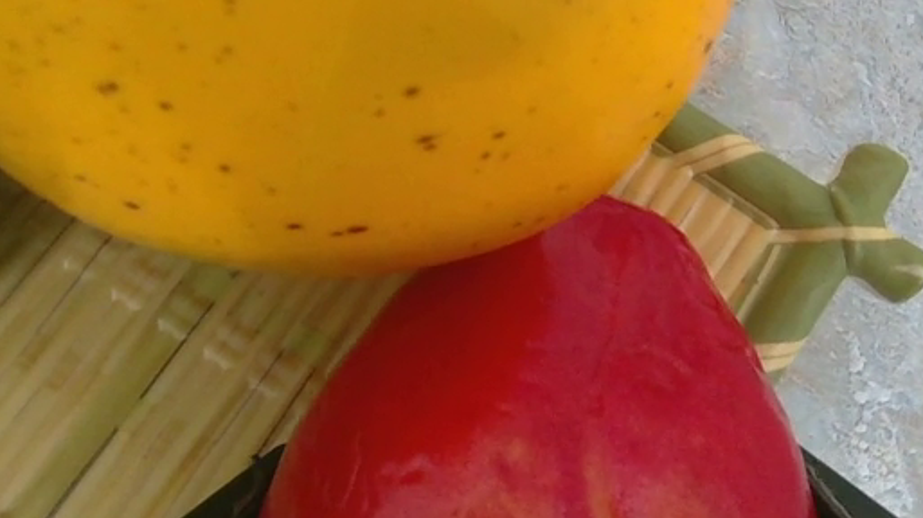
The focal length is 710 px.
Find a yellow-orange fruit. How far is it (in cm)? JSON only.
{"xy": [335, 8], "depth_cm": 4.2}
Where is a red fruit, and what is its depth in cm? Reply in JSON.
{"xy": [533, 439], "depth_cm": 6.5}
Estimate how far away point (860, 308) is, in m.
0.137
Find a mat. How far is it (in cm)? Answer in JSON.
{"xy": [101, 385], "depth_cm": 9.5}
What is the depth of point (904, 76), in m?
0.149
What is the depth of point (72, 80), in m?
0.043
